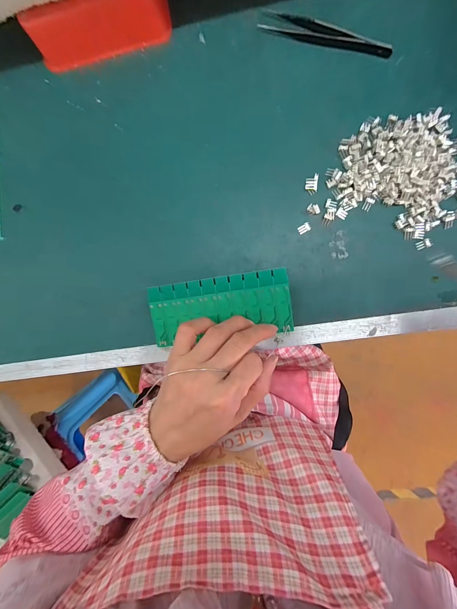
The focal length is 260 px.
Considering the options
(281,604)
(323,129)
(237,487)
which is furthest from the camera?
(323,129)

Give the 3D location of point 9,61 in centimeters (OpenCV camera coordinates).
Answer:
(-22.0, -24.4, 26.1)

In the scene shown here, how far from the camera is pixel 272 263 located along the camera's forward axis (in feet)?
0.840

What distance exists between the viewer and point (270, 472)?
0.245 metres

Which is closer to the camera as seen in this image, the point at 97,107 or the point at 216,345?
the point at 216,345

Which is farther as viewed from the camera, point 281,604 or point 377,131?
point 377,131

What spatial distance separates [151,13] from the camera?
0.226 metres

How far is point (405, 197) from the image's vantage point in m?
0.233

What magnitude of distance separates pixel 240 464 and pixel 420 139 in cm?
32.7

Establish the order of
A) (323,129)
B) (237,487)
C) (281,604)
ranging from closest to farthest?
(281,604) → (237,487) → (323,129)

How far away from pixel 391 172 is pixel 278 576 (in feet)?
1.035

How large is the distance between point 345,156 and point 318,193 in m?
0.039

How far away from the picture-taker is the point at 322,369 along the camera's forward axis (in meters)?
0.389

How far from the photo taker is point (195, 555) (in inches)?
6.87

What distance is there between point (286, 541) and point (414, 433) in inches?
40.27

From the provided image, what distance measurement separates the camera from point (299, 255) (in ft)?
0.835

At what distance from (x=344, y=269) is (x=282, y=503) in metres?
0.211

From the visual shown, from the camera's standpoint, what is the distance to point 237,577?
0.163m

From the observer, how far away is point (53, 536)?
23.3 centimetres

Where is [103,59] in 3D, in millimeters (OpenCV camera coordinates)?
(-122, -239, 252)

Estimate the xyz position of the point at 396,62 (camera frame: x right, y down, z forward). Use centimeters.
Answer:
(14.6, -21.1, 22.6)

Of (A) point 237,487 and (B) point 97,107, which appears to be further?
(B) point 97,107

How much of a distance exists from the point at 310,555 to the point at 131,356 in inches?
8.86
